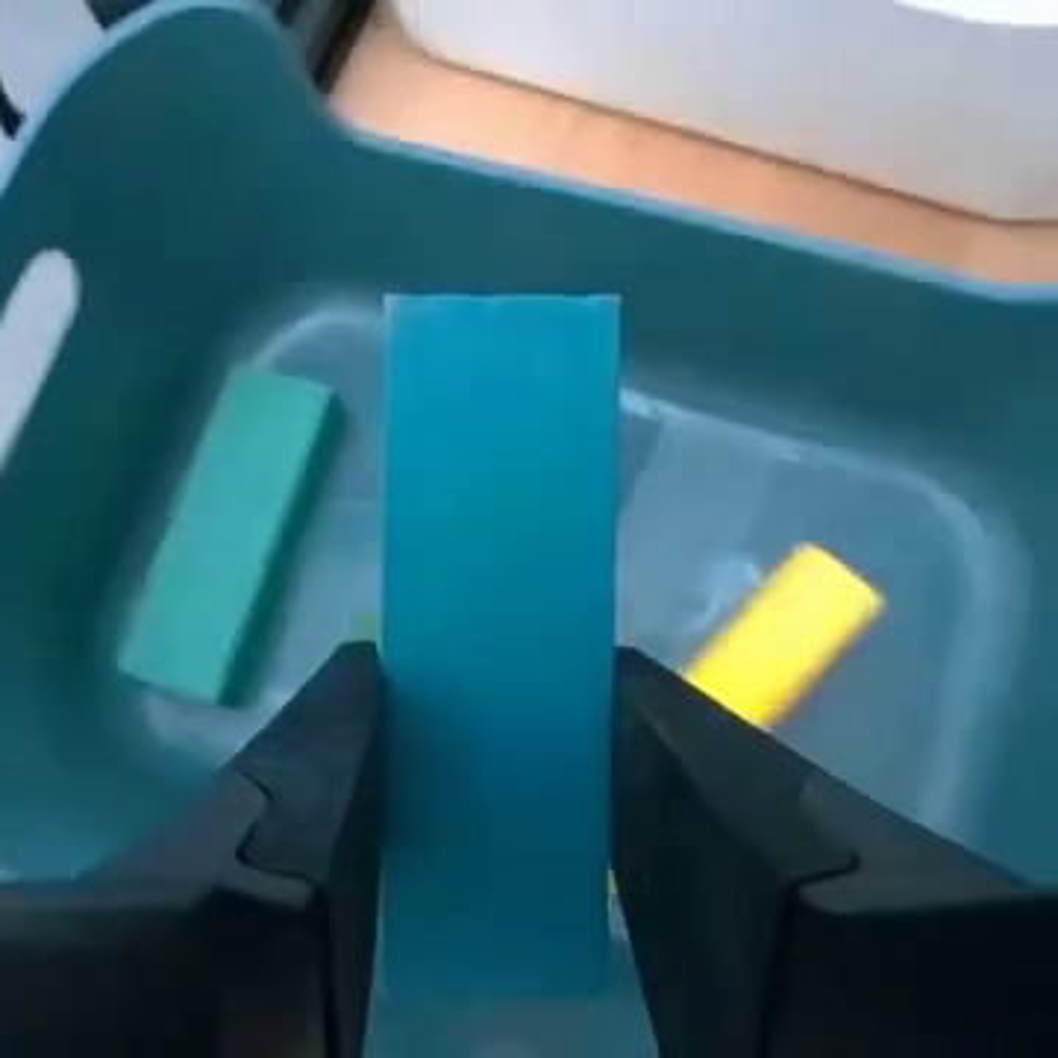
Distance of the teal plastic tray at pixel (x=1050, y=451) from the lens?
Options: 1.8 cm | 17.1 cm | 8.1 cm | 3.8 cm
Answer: 17.1 cm
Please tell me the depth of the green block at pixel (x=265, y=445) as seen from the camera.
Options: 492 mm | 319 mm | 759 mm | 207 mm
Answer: 207 mm
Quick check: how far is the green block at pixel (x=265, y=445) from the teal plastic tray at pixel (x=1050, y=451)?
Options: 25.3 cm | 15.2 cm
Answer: 15.2 cm
